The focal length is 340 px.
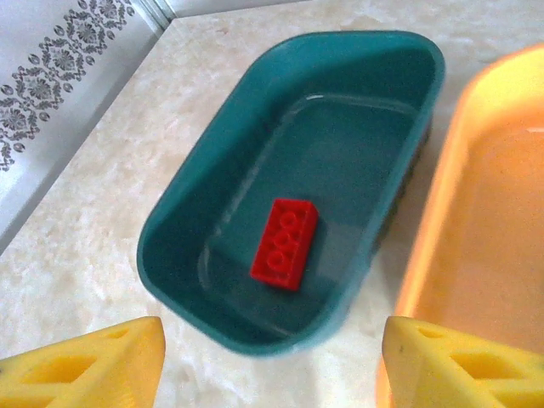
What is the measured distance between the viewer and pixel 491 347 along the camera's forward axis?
71 mm

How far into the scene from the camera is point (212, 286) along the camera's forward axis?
0.916 feet

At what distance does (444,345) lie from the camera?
0.238 feet

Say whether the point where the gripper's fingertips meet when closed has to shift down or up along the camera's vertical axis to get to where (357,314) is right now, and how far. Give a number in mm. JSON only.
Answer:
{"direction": "down", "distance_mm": 37}

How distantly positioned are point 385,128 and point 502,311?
0.16 metres

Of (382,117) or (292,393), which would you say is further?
(382,117)

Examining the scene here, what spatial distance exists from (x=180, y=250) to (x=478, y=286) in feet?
0.71

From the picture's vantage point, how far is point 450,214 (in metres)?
0.20

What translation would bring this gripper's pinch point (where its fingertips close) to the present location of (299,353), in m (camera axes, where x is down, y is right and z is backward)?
(0.065, 0.018, -0.135)

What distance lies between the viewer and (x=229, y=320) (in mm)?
244

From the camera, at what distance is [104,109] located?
1.839 ft

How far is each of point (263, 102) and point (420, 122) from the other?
157 mm

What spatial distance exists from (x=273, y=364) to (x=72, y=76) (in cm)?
54.2

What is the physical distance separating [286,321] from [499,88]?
0.20 metres

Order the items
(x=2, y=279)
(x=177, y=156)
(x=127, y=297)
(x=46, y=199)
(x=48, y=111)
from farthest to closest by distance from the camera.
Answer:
(x=48, y=111), (x=46, y=199), (x=2, y=279), (x=177, y=156), (x=127, y=297)

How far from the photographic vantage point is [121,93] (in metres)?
0.53

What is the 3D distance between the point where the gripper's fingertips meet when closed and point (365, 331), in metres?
0.14

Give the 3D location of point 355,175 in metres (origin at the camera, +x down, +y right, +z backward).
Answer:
(-0.026, 0.068, -0.273)

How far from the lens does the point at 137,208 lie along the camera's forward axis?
375 mm

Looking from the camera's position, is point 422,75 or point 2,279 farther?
point 2,279

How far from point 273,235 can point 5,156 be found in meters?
0.46

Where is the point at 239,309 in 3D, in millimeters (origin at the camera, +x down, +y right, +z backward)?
(79, -25, -258)

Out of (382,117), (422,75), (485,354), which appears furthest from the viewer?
(382,117)

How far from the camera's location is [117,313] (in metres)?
0.31

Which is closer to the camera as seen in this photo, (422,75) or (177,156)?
(422,75)

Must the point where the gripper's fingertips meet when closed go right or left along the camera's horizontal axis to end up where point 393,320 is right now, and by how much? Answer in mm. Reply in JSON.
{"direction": "right", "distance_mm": 31}

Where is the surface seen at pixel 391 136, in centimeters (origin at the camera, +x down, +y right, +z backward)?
(-5.9, 9.9, -27.5)
